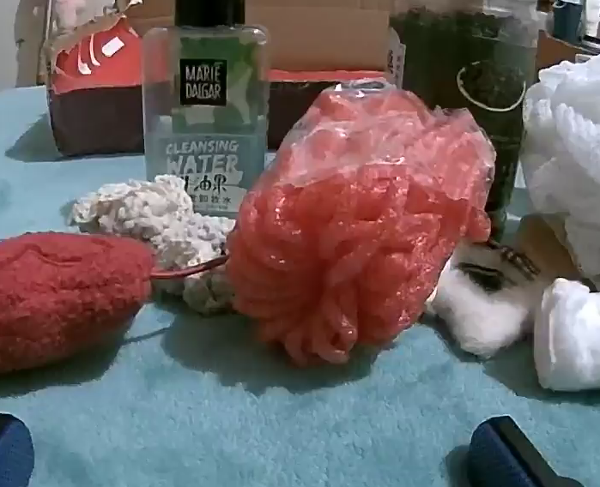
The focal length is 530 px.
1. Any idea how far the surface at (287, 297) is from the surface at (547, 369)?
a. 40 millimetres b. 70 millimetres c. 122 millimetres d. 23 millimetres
b
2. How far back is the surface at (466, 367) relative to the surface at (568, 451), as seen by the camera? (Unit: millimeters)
28 millimetres
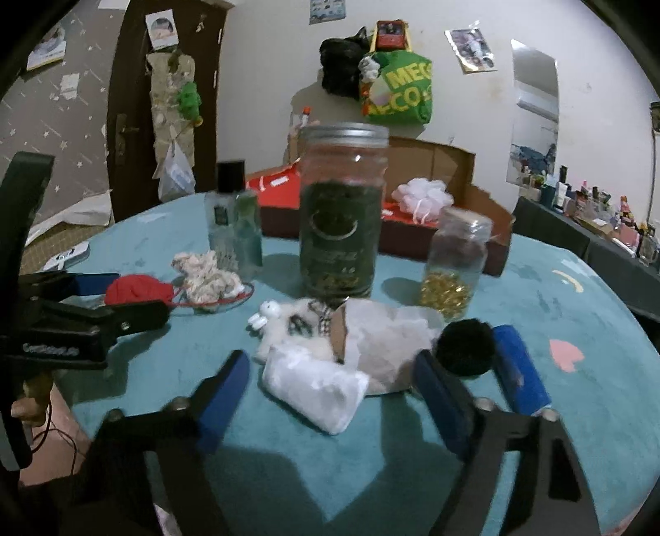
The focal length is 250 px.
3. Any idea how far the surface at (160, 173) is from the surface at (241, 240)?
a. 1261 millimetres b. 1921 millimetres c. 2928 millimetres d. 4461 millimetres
a
